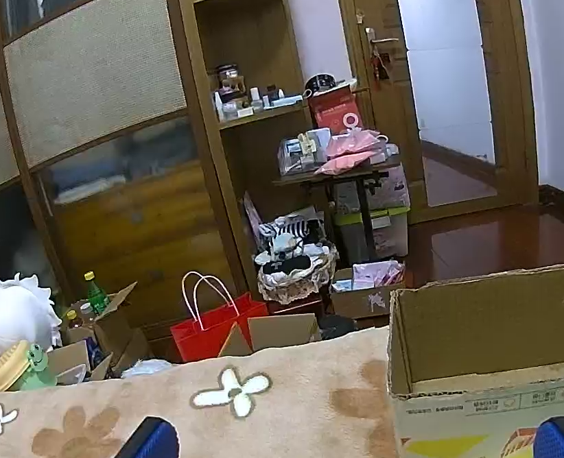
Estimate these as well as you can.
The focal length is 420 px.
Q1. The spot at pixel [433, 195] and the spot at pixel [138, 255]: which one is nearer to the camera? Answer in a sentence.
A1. The spot at pixel [138, 255] is closest.

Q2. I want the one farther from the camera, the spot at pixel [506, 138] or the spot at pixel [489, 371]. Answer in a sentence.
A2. My answer is the spot at pixel [506, 138].

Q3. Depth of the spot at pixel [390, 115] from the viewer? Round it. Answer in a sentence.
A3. I'd say 1.9m.

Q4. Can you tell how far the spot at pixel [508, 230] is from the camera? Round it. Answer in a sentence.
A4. The camera is 1.8m from the spot at pixel [508, 230].

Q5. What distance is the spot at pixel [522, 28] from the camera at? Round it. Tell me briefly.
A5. Roughly 1.7m.

